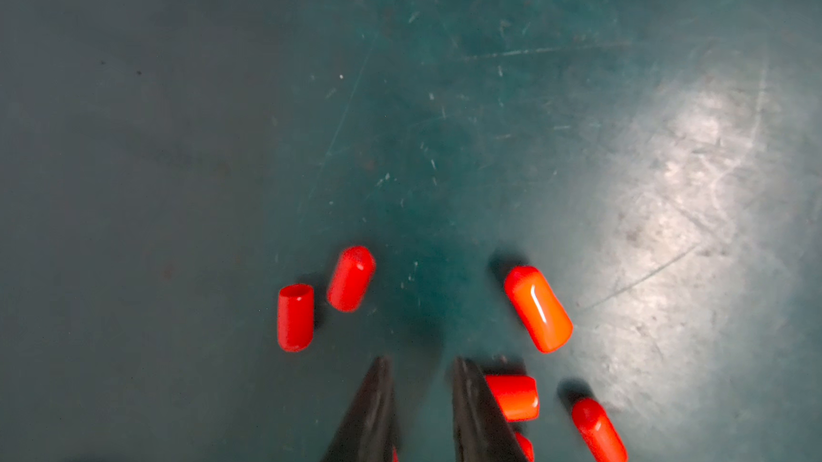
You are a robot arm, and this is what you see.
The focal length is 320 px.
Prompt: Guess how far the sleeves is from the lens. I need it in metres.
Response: 0.091 m

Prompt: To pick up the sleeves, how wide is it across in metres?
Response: 0.012 m

